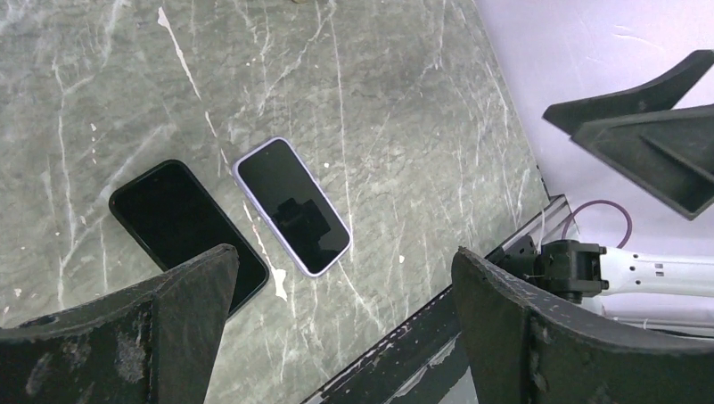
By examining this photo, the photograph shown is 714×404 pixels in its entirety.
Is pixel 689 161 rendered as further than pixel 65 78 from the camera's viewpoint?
No

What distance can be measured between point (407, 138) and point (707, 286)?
42.6 centimetres

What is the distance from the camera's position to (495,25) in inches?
31.23

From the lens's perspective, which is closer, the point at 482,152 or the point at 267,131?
the point at 267,131

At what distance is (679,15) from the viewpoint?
58.9 cm

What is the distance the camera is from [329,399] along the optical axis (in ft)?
1.361

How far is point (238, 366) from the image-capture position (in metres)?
0.367

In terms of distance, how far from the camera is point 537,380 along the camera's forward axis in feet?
0.255

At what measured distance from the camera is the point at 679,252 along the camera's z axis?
70.1 cm

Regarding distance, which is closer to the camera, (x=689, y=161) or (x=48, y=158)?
(x=689, y=161)

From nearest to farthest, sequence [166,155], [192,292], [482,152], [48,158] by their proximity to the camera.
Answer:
[192,292], [48,158], [166,155], [482,152]

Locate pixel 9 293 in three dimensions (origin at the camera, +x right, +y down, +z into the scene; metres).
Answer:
(-0.259, 0.068, 0.284)

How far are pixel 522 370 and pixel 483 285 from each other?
30mm

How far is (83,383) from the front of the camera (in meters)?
0.066

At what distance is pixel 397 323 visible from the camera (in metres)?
0.490

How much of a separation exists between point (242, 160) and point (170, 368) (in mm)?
324

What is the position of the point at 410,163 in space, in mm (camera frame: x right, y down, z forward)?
(78, -56, 562)

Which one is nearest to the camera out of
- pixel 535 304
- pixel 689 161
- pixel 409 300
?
pixel 535 304

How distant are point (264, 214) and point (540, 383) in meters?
0.354

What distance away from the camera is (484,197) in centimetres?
65.2

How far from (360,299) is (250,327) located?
13.9 centimetres

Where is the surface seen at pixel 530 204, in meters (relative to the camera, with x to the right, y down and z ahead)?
(0.333, 0.005, 0.735)

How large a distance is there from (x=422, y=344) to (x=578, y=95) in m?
0.560
